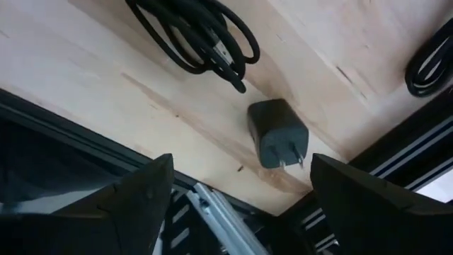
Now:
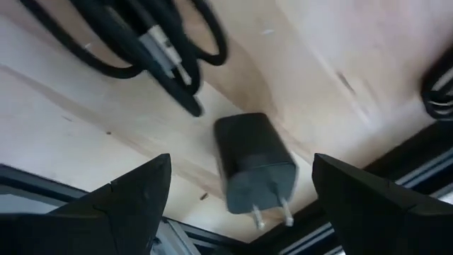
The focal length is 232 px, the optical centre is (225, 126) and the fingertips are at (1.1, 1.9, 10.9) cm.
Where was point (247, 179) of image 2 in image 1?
[273, 138]
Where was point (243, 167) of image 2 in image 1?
[270, 129]
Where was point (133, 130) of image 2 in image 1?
[193, 114]
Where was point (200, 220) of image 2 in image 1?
[238, 191]
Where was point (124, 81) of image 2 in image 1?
[192, 79]
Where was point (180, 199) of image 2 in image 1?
[222, 170]
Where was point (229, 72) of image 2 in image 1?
[258, 70]
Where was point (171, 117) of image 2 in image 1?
[219, 104]
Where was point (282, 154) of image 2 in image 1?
[298, 123]
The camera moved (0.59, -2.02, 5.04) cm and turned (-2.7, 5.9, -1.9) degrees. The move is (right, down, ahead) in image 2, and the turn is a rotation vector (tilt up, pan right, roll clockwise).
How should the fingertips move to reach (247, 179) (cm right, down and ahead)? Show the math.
In image 1: (273, 138)
Lens distortion: small
Without the rotation = (273, 138) rotated by (2.7, -5.9, 1.9) degrees = (248, 128)
Shift in y = 128 − 179 = -51 px
Pixels from centre = 128 − 126 = 2 px
Depth = (focal length × move down − pixels from centre × move ahead) ÷ shift = (232 × (-2.02) − 2 × 5.04) ÷ (-51) = (-468.64 − 10.08) ÷ (-51) = -478.72 ÷ (-51) = 9.4 cm
Right of the camera = (x − centre x) × depth ÷ focal length = (247 − 225) × 9.4 ÷ 232 = 0.9 cm
Down from the camera = (y − centre y) × depth ÷ focal length = (179 − 126) × 9.4 ÷ 232 = 2.1 cm
Offset = (right, down, depth) − fingertips = (0.9, 2.1, 9.4) − (1.1, 1.9, 10.9) = (-0.2, 0.2, -1.5) cm
Between the fingers? yes
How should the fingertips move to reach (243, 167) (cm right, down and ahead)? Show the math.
In image 1: (270, 129)
Lens distortion: small
Without the rotation = (270, 129) rotated by (2.7, -5.9, 1.9) degrees = (246, 119)
Shift in y = 119 − 167 = -48 px
Pixels from centre = 119 − 126 = -7 px
Depth = (focal length × move down − pixels from centre × move ahead) ÷ shift = (232 × (-2.02) − (-7) × 5.04) ÷ (-48) = (-468.64 − (-35.28)) ÷ (-48) = -433.36 ÷ (-48) = 9.0 cm
Right of the camera = (x − centre x) × depth ÷ focal length = (243 − 225) × 9.0 ÷ 232 = 0.7 cm
Down from the camera = (y − centre y) × depth ÷ focal length = (167 − 126) × 9.0 ÷ 232 = 1.6 cm
Offset = (right, down, depth) − fingertips = (0.7, 1.6, 9.0) − (1.1, 1.9, 10.9) = (-0.4, -0.3, -1.9) cm
Between the fingers? yes
